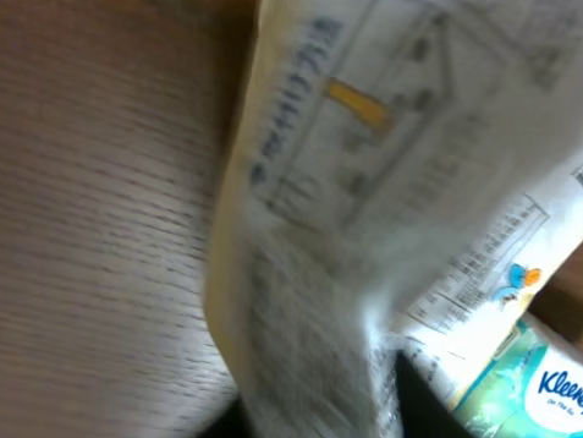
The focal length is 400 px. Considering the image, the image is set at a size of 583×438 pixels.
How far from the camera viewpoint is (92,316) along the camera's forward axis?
0.135 meters

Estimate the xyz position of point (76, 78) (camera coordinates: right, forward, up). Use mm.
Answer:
(-56, 109, 37)

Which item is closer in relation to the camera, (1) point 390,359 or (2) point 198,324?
(1) point 390,359

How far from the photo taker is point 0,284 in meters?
0.130

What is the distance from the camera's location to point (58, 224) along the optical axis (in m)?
0.123

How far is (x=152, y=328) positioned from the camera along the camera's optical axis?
137 mm

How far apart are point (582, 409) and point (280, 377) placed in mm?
107

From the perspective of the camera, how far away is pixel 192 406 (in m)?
0.150

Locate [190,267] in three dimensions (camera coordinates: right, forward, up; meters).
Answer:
(-0.032, 0.130, -0.015)

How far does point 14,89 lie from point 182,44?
1.77 inches

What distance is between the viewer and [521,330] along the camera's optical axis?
0.116m

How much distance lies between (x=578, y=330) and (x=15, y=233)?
0.656 ft

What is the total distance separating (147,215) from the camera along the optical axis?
12.3cm

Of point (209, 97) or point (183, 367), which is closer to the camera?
point (209, 97)

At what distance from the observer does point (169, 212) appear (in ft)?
0.404

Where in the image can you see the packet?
(429, 208)

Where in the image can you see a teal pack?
(550, 390)
